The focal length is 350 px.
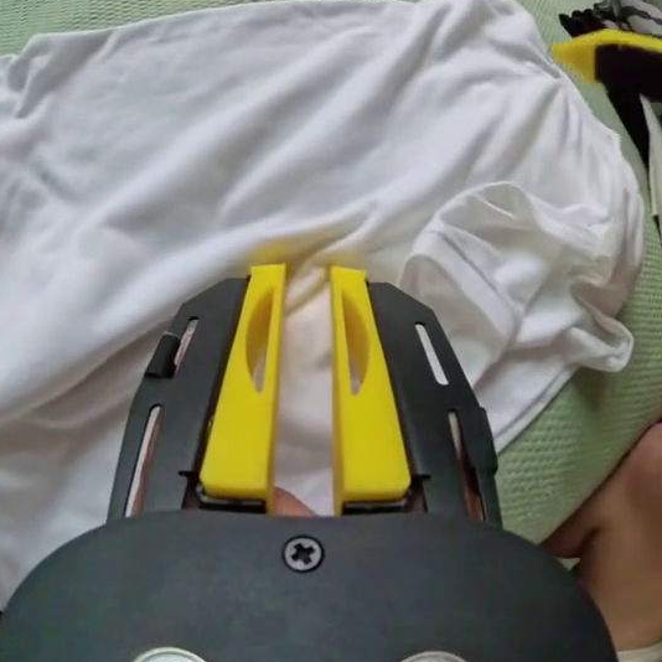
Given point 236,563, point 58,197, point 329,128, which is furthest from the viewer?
point 329,128

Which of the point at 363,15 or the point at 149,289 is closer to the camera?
the point at 149,289

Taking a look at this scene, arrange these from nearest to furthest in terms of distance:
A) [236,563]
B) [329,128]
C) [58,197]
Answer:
[236,563] → [58,197] → [329,128]

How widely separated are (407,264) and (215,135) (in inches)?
6.31

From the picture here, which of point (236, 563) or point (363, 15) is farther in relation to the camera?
point (363, 15)

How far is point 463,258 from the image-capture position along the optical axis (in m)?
0.234

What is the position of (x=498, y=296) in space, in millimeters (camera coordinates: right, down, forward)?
(121, -22, 234)

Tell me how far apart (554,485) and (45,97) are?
52.8 centimetres

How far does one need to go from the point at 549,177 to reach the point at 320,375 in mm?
266

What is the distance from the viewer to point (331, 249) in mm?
215

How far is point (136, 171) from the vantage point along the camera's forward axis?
0.194 meters

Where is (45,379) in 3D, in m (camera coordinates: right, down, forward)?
(-0.164, 0.033, 0.160)

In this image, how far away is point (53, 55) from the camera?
0.177m

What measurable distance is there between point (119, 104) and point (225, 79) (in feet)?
0.275

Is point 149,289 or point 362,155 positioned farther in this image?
point 362,155

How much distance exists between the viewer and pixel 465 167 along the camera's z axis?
0.804ft

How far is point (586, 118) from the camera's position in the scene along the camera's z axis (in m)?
0.281

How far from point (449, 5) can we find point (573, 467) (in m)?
0.500

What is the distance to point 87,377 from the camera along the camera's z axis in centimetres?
17.9

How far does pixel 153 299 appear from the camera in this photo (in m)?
0.191

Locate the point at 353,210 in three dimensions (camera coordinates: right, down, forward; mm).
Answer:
(16, -80, 223)

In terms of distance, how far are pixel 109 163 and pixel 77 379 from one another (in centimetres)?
14.5

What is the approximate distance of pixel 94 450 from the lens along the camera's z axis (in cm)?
17.7
